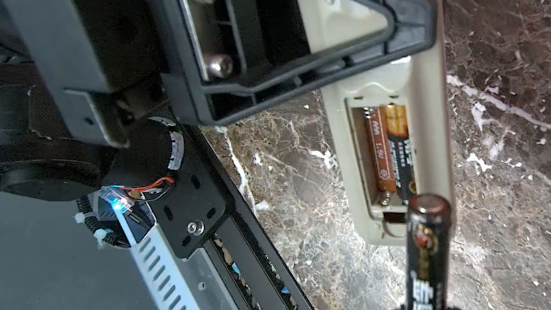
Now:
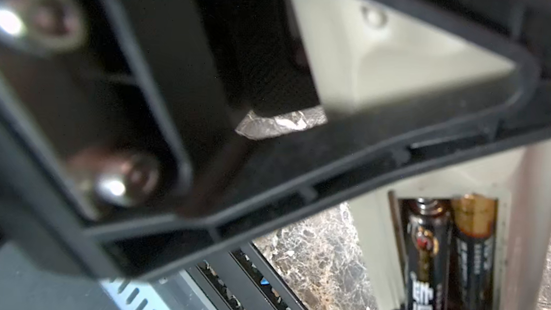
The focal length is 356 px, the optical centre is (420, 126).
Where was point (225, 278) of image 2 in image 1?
[252, 288]
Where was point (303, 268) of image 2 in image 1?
[318, 276]
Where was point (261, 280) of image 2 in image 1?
[282, 288]
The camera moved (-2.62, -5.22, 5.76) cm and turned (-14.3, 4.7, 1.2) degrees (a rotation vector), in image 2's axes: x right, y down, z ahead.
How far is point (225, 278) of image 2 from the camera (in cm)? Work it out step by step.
Same point in image 1: (252, 288)
Lens distortion: small, but non-square pixels can throw off triangulation
Estimated depth ≈ 27.0 cm
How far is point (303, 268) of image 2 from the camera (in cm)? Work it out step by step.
Same point in image 1: (318, 276)
Lens distortion: small, but non-square pixels can throw off triangulation
Estimated depth ≈ 25.6 cm
